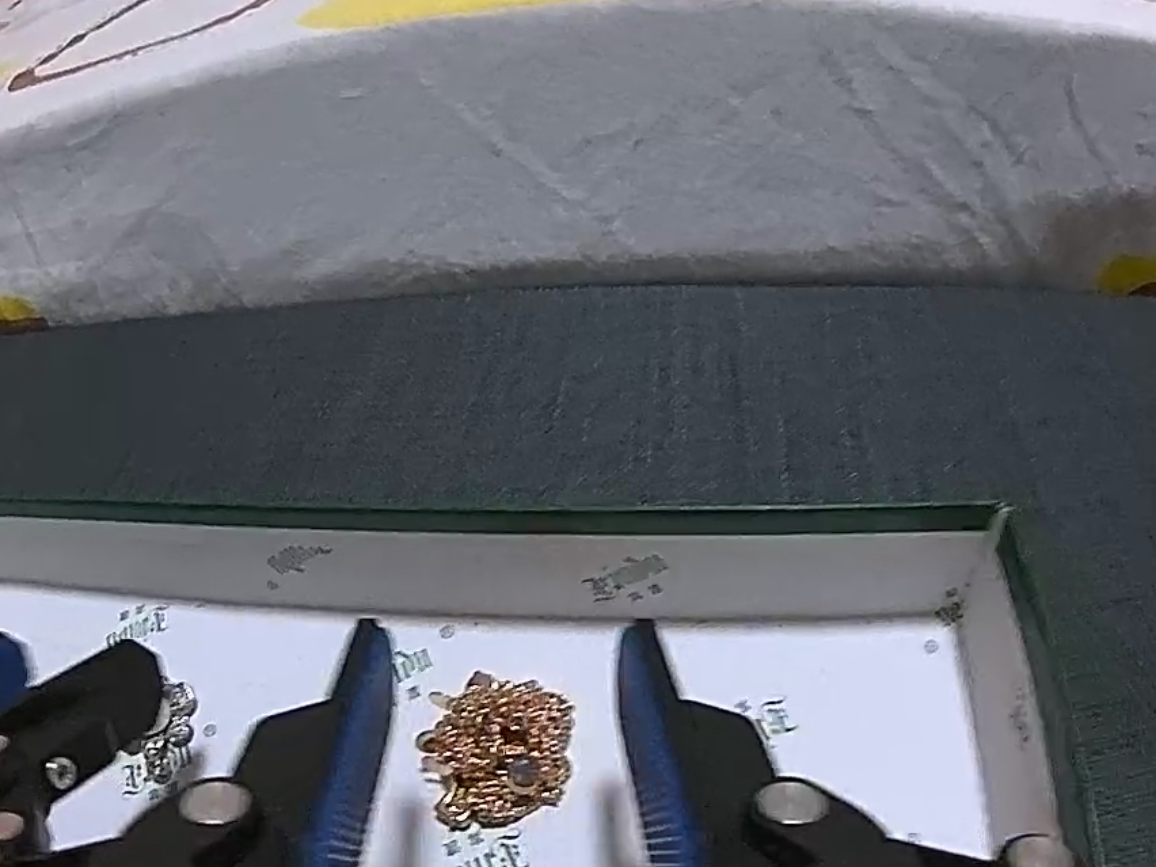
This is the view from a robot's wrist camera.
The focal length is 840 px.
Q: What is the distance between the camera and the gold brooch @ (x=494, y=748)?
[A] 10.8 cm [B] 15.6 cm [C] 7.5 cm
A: [B] 15.6 cm
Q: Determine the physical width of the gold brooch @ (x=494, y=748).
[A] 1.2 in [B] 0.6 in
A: [A] 1.2 in
